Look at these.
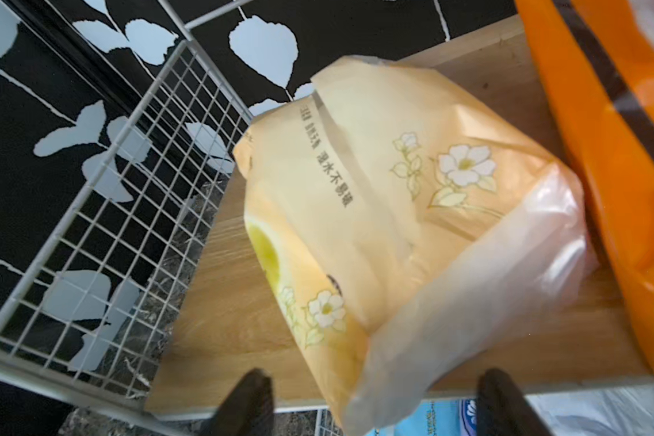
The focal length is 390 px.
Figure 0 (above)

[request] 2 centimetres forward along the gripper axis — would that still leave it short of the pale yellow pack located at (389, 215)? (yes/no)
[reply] yes
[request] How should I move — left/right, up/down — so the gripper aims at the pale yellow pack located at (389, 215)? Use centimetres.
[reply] right by 0.5 centimetres; up by 2.2 centimetres
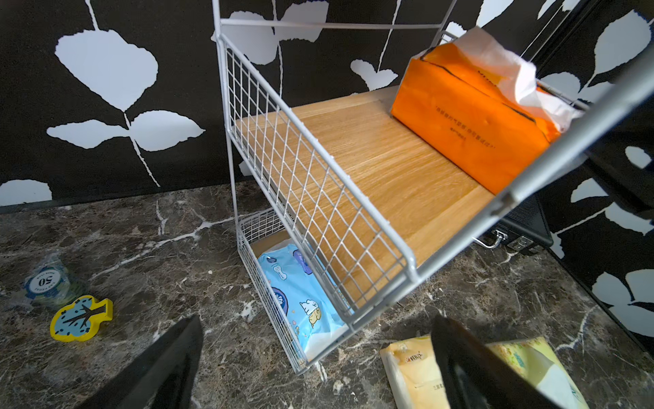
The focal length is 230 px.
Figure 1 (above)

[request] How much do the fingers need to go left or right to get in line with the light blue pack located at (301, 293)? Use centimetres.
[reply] left by 2.8 centimetres
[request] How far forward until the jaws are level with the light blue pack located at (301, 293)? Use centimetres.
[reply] 16.4 centimetres
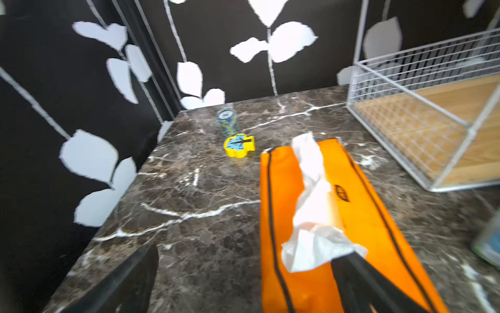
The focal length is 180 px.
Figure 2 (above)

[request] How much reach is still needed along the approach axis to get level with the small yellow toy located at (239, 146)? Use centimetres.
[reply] 21.8 centimetres
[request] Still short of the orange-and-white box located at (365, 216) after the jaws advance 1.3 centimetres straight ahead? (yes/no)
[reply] yes
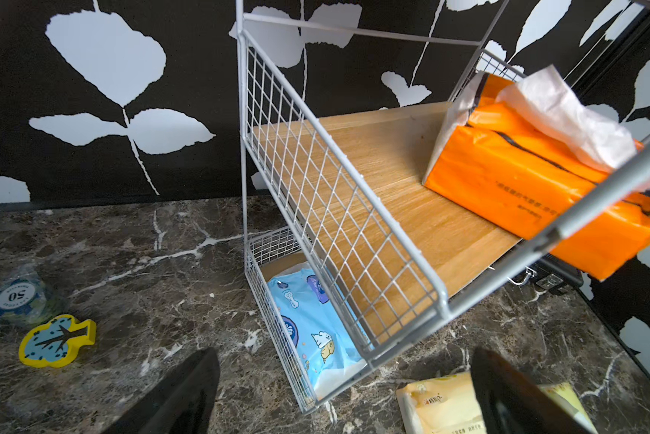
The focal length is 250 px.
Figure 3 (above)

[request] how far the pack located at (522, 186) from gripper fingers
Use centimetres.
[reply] 17.8 centimetres
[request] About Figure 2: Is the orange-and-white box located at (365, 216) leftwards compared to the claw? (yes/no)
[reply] no
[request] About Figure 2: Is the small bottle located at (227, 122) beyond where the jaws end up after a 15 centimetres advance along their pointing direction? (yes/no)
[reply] yes
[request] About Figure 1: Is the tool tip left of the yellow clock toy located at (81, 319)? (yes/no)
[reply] no
